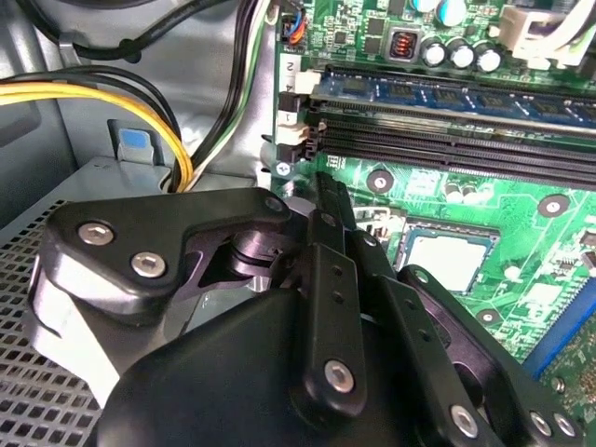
more remote of the spot at pixel 275,160 and the spot at pixel 417,126:
the spot at pixel 275,160
d(the spot at pixel 470,267, the spot at pixel 417,126):
79 millimeters
lens-to-spot at pixel 565,320 distance:
191 millimeters
the spot at pixel 194,83 depth:
162 millimeters
the spot at pixel 470,267 depth from viewpoint:
179 millimeters
